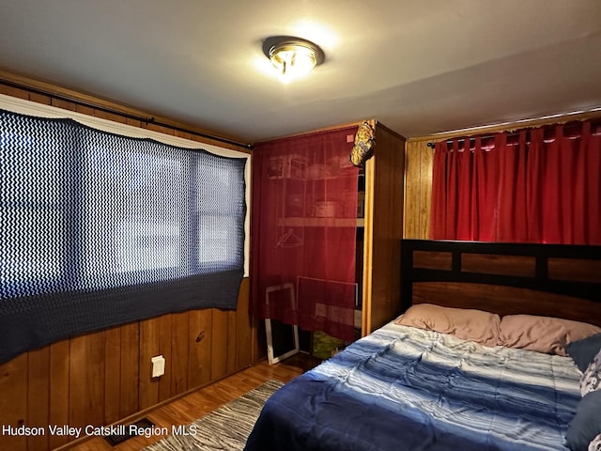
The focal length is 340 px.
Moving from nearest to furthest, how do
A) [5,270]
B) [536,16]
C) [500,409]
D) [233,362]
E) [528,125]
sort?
[536,16] < [500,409] < [5,270] < [528,125] < [233,362]

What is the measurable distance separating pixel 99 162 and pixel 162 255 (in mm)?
819

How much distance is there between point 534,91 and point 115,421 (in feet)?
11.8

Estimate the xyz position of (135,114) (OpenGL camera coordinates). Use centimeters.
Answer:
(-125, 84, -254)

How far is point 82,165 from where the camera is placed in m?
2.21

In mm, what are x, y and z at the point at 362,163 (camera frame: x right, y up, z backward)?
(493, 501, -2691)

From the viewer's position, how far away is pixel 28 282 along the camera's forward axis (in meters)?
1.97

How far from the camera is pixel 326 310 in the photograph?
2.92m

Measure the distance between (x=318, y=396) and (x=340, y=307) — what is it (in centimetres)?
122

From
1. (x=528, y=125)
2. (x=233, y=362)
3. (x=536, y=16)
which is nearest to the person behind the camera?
(x=536, y=16)

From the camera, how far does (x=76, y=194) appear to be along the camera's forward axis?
218 centimetres

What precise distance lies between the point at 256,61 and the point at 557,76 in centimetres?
165

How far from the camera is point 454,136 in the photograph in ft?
9.78

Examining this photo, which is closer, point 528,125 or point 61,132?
point 61,132

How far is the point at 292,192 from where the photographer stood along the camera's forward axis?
3.17m

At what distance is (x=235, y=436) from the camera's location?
2350mm

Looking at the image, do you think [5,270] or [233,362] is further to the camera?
[233,362]

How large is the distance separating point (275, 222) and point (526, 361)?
2.24 meters

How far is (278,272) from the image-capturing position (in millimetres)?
3283

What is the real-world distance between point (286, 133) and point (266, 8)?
6.32ft

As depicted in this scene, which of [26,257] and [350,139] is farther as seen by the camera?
[350,139]

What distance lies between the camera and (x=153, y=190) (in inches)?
103

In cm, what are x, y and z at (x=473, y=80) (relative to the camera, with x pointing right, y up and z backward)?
(98, 82, -190)
